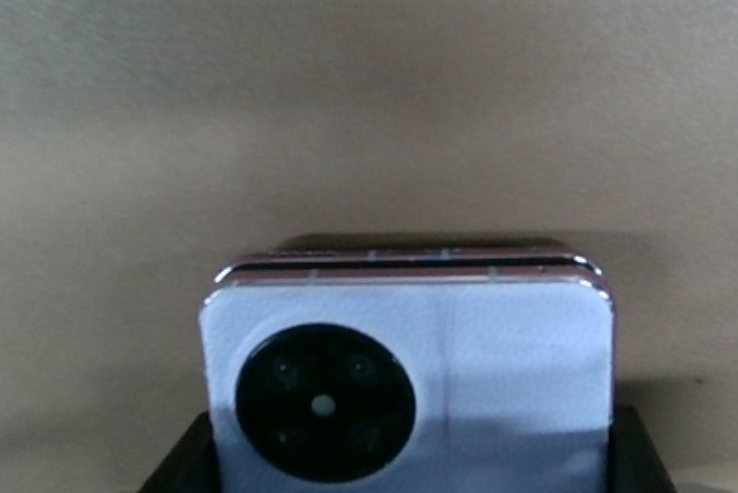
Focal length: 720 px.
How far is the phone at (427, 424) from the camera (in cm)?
13.2
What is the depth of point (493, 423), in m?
0.128
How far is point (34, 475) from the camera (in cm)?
16.0
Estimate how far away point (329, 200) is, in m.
0.142
